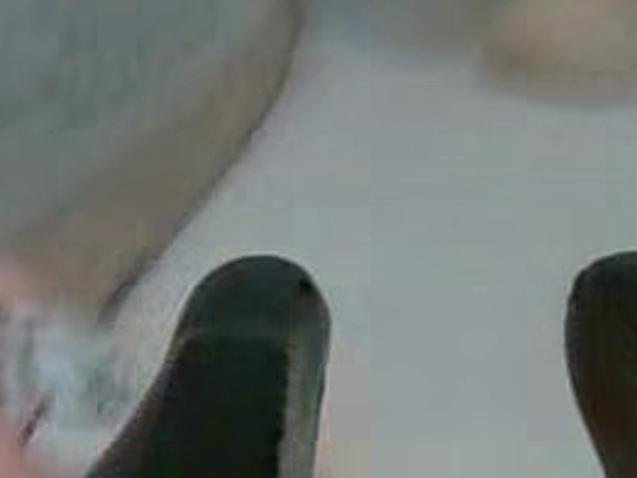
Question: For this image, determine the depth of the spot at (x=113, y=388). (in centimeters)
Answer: 31.5 cm

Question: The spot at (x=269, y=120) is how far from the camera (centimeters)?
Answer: 91.3 cm

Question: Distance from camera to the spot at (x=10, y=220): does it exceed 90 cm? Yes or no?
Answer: no

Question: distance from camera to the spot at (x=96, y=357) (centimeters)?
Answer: 32.3 cm

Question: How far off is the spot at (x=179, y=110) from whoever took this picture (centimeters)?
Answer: 74.6 cm

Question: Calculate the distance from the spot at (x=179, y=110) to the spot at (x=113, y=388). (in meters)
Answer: 0.456 m

